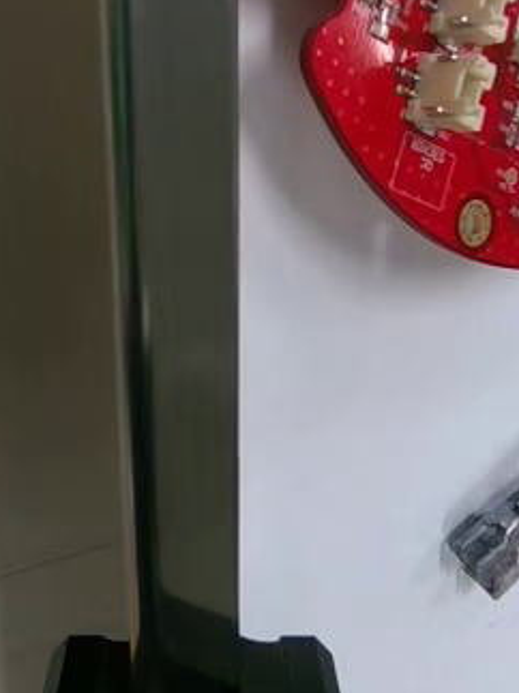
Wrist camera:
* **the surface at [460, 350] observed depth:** 157 millimeters.
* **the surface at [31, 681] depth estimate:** 132 millimeters.
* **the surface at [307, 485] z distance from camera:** 149 millimeters.
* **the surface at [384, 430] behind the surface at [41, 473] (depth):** 35 millimeters.
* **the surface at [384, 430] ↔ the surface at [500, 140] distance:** 54 millimeters.
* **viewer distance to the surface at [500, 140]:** 131 millimeters.
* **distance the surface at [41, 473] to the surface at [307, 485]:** 49 millimeters.
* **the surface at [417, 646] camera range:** 182 millimeters.
